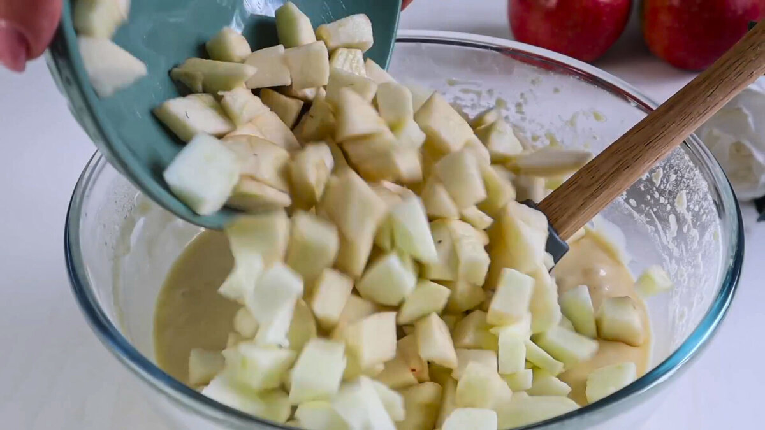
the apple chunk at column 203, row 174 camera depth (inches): 13
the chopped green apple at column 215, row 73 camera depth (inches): 14
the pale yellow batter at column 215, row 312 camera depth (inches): 15
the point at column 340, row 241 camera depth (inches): 14
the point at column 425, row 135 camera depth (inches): 15
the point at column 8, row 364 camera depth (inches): 15
